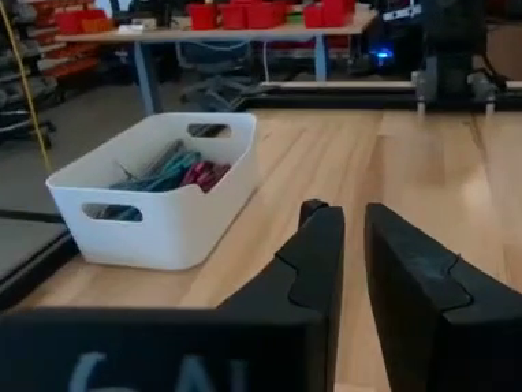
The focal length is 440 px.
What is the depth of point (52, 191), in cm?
37.8
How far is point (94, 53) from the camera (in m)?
4.285
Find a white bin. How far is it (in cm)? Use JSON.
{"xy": [167, 242], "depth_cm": 37.4}
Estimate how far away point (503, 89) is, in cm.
75.6
